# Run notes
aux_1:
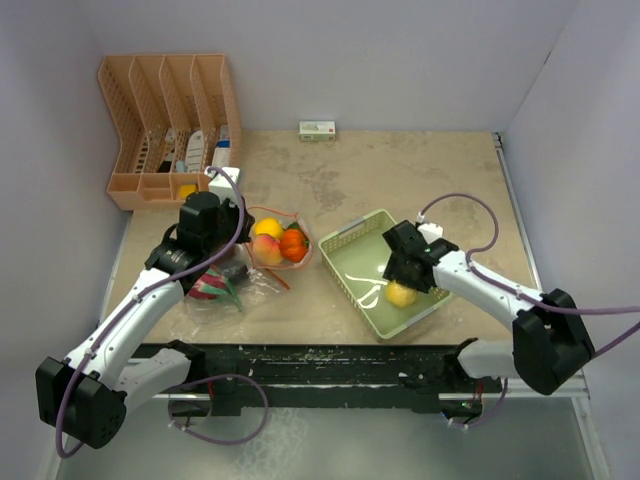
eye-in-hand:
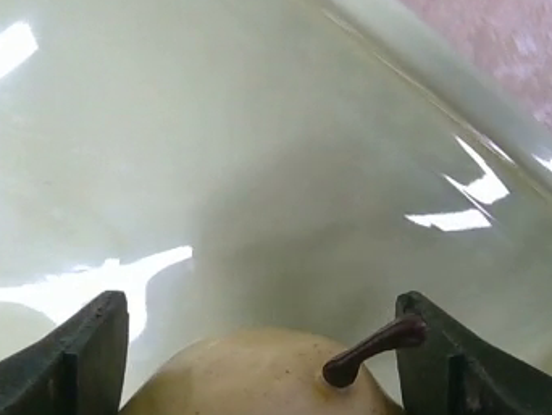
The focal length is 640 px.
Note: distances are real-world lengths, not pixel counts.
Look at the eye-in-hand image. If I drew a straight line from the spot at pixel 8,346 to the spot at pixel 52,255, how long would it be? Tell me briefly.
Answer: Close to 37 mm.
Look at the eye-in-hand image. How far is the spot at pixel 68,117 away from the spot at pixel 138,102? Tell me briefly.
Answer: Around 20 mm, point to point.
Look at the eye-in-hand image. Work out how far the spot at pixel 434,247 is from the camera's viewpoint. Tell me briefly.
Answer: Maybe 181 mm.
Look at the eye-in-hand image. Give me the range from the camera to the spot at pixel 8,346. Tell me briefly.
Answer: Roughly 198 mm from the viewpoint.
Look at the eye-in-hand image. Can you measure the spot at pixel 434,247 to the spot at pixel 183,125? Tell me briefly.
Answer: I get 79 mm.
